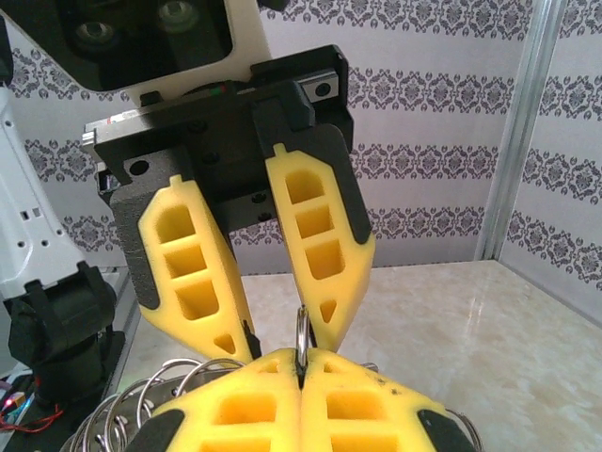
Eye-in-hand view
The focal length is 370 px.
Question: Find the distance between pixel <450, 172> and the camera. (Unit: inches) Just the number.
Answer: 30.5

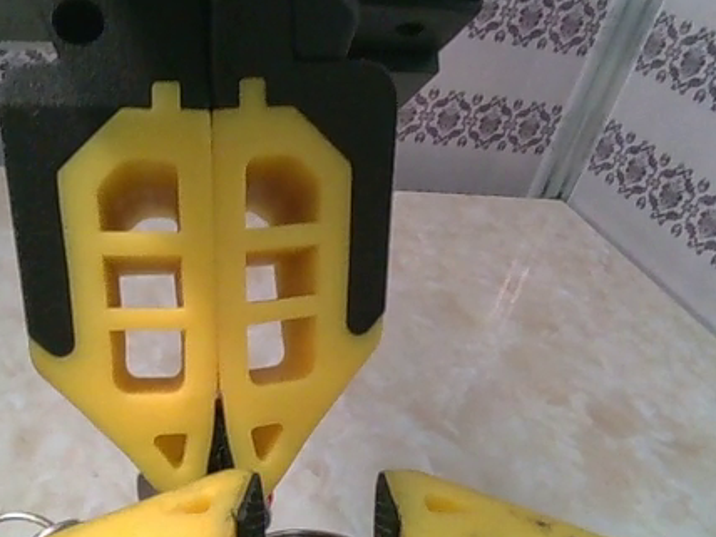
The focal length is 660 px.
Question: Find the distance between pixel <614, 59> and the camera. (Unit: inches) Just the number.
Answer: 31.6

